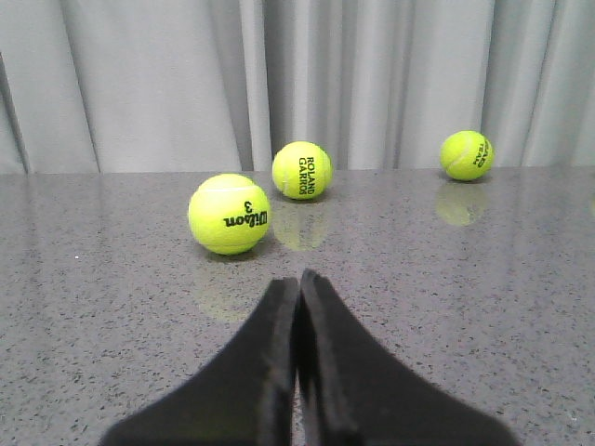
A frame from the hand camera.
the surface at (477, 241) or the surface at (395, 322) nearer camera:
The surface at (395, 322)
camera depth of the surface at (244, 98):
25.6 inches
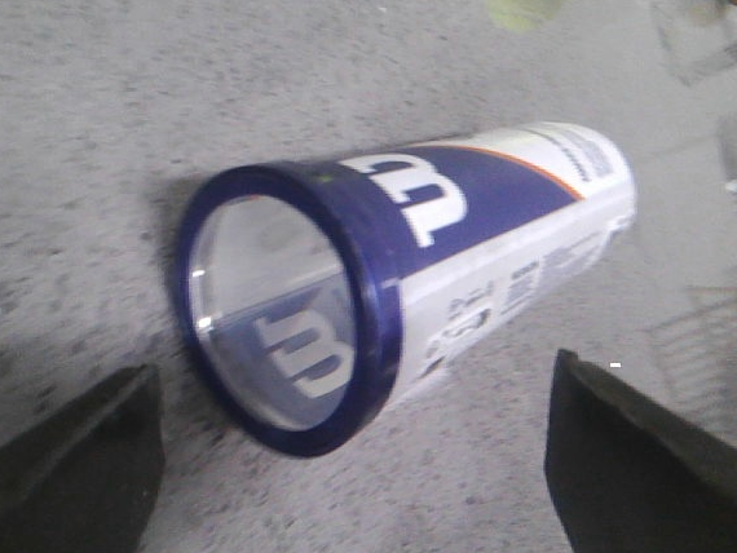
the surface at (576, 291) or the surface at (270, 22) nearer camera:
The surface at (270, 22)
camera depth of the surface at (263, 406):
7.3 inches
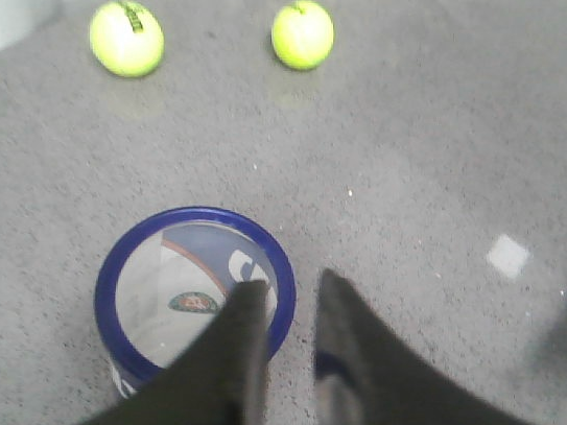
camera depth of the surface at (92, 327):
15.7 inches
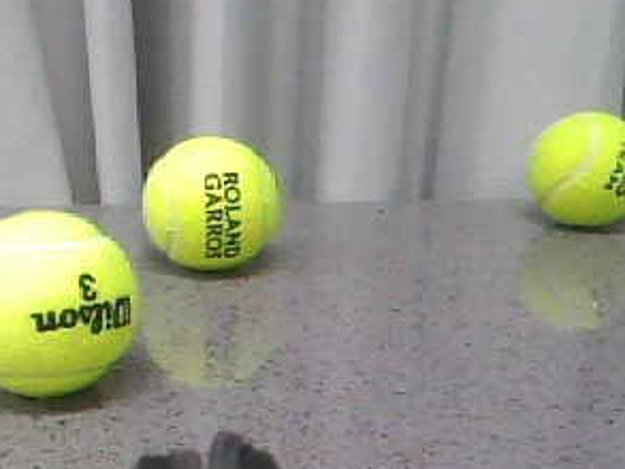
camera depth of the surface at (79, 359):
14.1 inches
